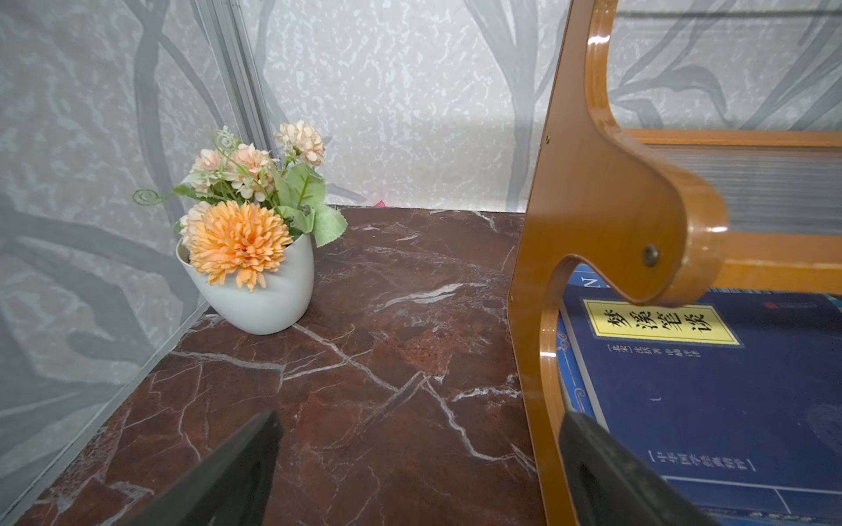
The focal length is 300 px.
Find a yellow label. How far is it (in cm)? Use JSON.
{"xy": [694, 324], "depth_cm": 20.6}
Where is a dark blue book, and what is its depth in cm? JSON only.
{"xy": [708, 382], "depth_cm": 17.6}
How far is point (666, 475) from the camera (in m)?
0.143
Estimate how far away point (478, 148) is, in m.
0.441
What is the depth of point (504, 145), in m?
0.435
